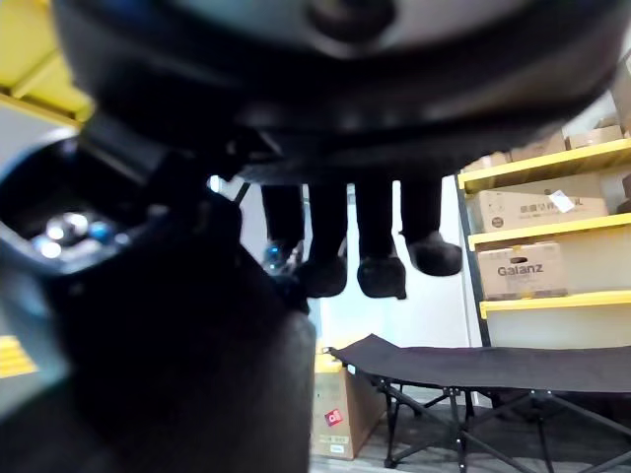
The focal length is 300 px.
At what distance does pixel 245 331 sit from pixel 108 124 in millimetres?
50

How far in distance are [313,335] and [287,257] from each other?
36 mm

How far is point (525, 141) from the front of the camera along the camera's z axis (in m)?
0.061

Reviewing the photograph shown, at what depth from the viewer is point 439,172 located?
0.073 metres

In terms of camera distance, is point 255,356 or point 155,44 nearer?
point 155,44

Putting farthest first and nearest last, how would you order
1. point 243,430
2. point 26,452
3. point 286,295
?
point 286,295, point 243,430, point 26,452

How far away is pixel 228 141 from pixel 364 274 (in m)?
0.079

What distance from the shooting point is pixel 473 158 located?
67mm

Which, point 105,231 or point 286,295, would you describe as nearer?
point 105,231

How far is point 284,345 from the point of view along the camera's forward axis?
76 mm

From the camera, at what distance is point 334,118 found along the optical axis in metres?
0.053

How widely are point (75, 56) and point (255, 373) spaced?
0.067 meters

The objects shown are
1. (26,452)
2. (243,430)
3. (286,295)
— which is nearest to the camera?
(26,452)

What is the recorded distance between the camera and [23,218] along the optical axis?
0.047 m

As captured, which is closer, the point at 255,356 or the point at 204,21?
the point at 204,21

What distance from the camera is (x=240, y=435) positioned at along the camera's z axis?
0.195 ft

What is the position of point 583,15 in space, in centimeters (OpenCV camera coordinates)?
(3.8, -3.3, 4.2)

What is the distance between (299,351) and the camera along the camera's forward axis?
0.081 metres

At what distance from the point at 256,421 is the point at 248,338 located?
0.017m

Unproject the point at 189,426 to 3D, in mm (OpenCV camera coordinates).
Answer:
(-24, 33, 54)

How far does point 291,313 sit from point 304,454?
3.3 cm

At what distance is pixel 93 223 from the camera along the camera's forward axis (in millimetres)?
51

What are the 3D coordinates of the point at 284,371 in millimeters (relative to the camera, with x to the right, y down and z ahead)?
(-9, 32, 73)
